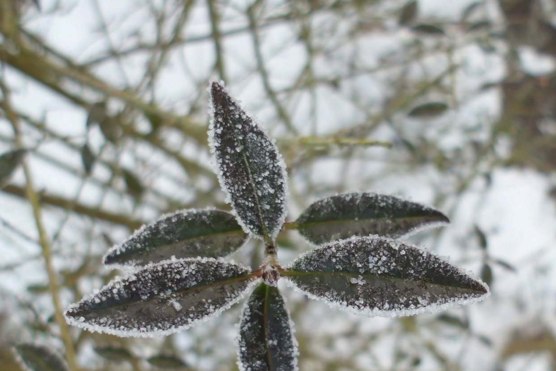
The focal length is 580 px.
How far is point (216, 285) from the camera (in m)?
0.129
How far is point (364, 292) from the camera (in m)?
0.121
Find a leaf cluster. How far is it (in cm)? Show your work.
Pixel: (315, 271)
Endpoints: (65, 313), (479, 281)
Span in the image = sqrt((479 - 65)**2 + (313 - 281)**2) = 415 px
Actual span ~ 9.1 cm
Depth = focal length * actual span / span in the image = 580 * 9.1 / 415 = 12.7 cm
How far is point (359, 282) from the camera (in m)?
0.122
